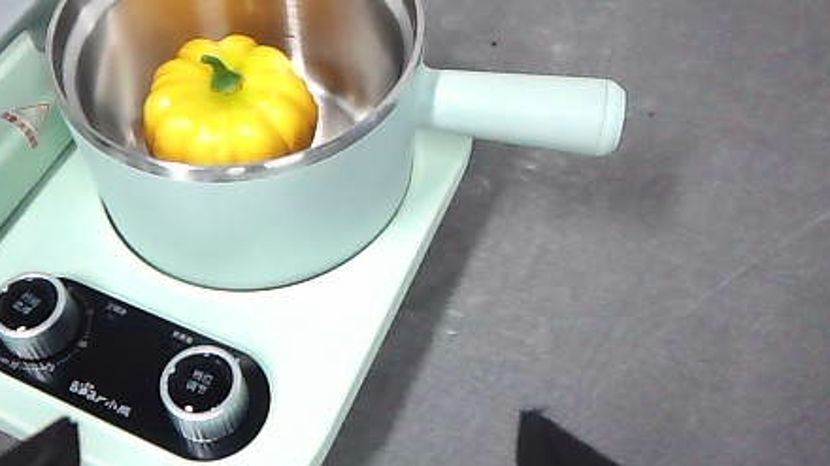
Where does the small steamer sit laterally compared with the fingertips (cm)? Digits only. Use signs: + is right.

-2.1

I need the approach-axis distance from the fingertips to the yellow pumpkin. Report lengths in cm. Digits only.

26.8

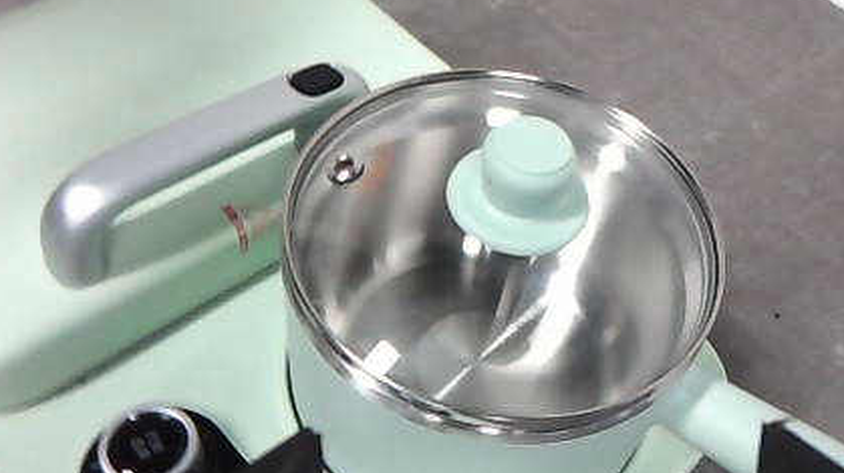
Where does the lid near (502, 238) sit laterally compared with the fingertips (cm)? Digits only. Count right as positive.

-1.3

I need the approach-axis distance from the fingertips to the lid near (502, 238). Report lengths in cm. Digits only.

17.1

